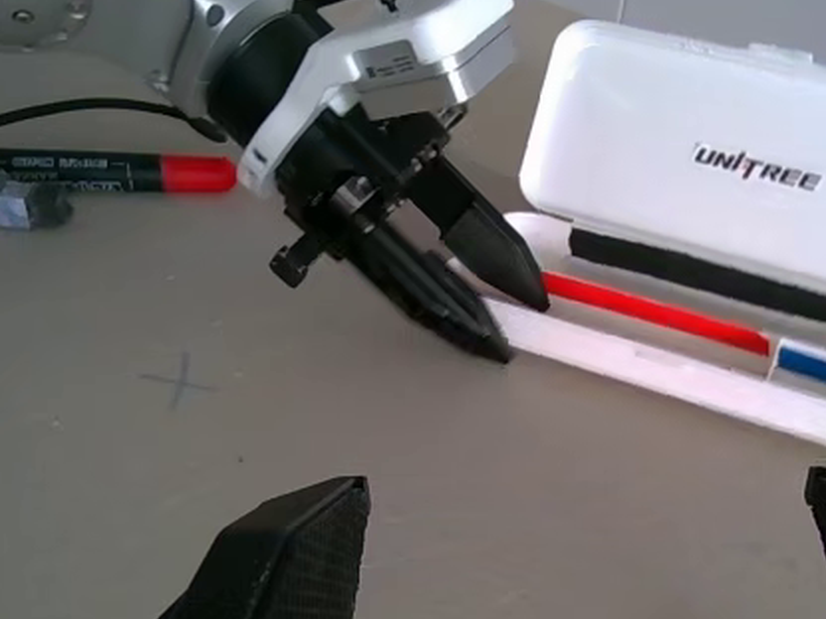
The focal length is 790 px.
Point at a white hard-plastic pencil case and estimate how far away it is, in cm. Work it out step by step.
Pixel: (731, 173)
Edges: (705, 407), (794, 55)
Span in pixels = sqrt((794 - 705)^2 + (407 - 55)^2) = 363 px
Physical span: about 14.1 cm
Distance from the camera = focal length * physical span / span in pixels = 790 * 14.1 / 363 = 30.7 cm
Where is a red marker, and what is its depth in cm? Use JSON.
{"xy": [84, 171], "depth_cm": 37.6}
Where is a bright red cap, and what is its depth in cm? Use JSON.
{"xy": [203, 167], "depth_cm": 39.1}
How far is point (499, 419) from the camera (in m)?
0.28
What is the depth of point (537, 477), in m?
0.27
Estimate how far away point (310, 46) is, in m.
0.26
